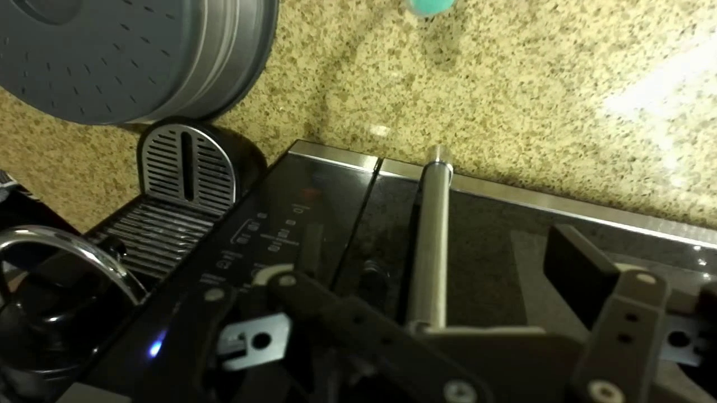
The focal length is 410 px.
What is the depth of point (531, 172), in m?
0.350
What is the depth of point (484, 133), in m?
0.342
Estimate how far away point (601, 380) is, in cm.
7.3
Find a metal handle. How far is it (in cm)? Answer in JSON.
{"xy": [429, 279], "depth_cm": 17.7}
